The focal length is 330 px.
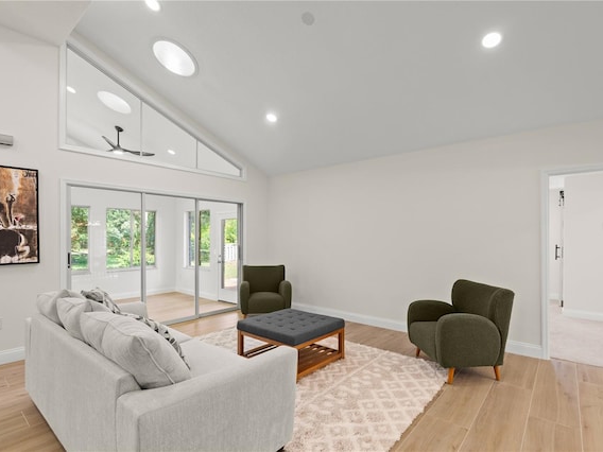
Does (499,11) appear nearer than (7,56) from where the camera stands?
Yes

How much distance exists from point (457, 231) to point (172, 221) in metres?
4.10

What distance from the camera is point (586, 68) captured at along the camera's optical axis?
292cm

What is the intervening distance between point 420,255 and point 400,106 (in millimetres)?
1967

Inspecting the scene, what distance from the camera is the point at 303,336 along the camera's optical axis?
306cm

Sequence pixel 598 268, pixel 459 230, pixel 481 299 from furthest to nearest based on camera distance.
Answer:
1. pixel 598 268
2. pixel 459 230
3. pixel 481 299

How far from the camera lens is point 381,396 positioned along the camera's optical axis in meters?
2.73

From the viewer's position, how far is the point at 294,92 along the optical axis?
4.07 meters

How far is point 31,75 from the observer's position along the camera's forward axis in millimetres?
3583

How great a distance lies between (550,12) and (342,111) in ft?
7.18

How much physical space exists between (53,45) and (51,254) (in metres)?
2.39

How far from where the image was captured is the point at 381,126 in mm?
4308

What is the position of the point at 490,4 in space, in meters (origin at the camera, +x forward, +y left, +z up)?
(2.58, -1.49, 1.74)

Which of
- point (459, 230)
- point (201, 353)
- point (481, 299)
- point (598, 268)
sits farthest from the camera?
point (598, 268)

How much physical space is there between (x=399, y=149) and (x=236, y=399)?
3.97 m

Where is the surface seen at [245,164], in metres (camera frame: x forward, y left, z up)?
(6.02, 1.02, 1.12)

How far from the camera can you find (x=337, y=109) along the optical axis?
13.8 ft

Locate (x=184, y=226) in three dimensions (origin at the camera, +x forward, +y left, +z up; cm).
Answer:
(531, 190, -1)

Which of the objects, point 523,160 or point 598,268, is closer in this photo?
point 523,160

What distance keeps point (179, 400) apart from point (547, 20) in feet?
11.9

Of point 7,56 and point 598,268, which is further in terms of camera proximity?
point 598,268

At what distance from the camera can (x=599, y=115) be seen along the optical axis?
3356 millimetres

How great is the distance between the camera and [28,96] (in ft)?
11.7
